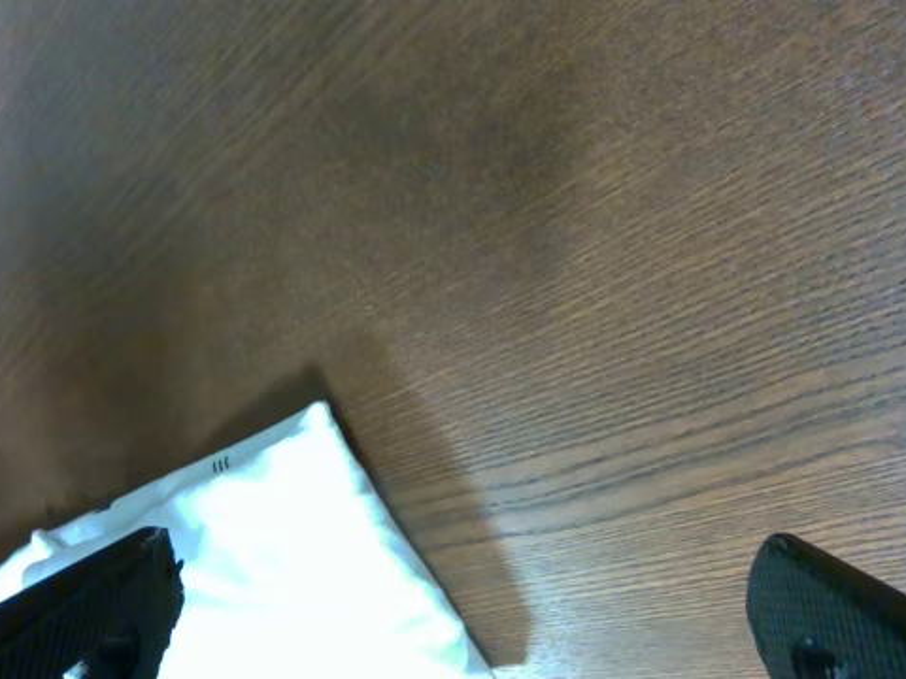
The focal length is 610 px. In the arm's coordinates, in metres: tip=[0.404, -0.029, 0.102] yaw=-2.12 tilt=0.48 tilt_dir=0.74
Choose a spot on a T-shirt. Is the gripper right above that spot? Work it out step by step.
T-shirt: at (244, 547)
Where the gripper would land: (625, 356)
Error right in the image: about -0.163 m
Error up in the image: about -0.116 m
Image right, in the arm's axes = (cos(yaw), sin(yaw)) = (cos(-2.12), sin(-2.12)) = (-0.522, -0.853)
Image up, in the arm's axes = (-sin(yaw), cos(yaw)) = (0.853, -0.522)
Move = error right * image right + error up * image up = -0.163 * (-0.522, -0.853) + (-0.116) * (0.853, -0.522) = (-0.014, 0.200) m
Target = tip + move = (0.404, -0.029) + (-0.014, 0.200) = (0.390, 0.171) m
Length of the move = sqrt((-0.014)^2 + 0.200^2) = 0.200 m
Lined up (within 0.02 m)? 0.200 >= 0.02, so no
